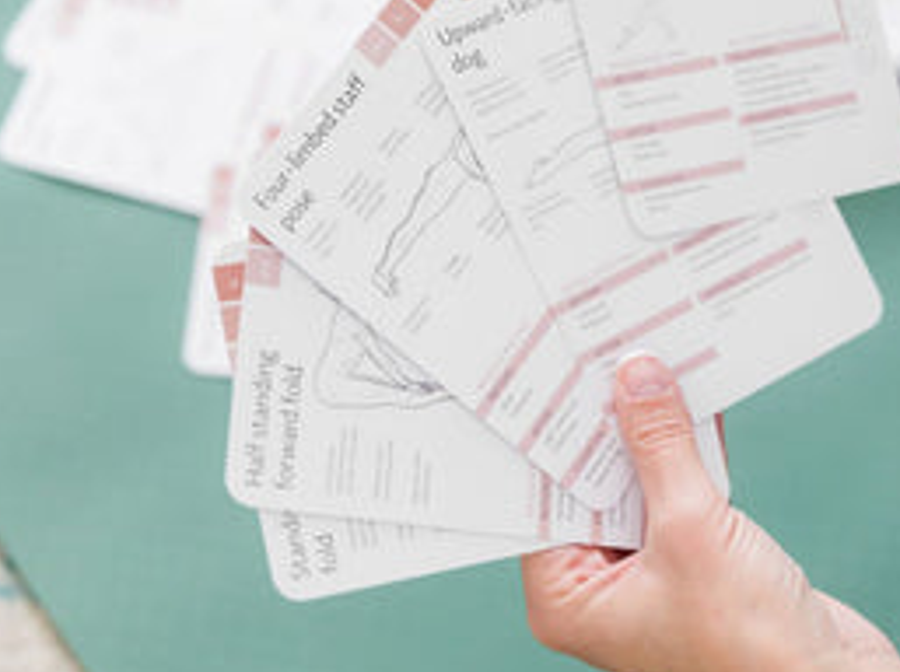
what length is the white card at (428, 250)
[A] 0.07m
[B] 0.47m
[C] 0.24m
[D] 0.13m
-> [D] 0.13m
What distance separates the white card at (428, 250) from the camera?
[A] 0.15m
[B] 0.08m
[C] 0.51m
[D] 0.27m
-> [C] 0.51m
